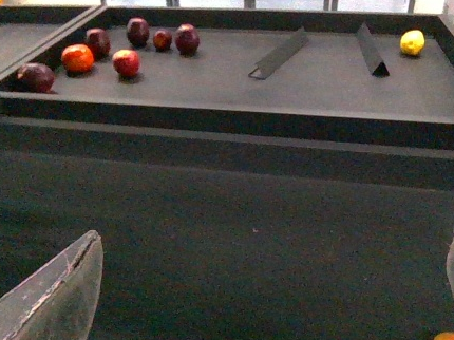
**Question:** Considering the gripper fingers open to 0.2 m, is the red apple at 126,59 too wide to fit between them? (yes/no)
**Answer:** No

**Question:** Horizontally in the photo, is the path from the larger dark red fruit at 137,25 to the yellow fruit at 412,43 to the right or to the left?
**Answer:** Right

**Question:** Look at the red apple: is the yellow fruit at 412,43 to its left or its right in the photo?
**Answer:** Right

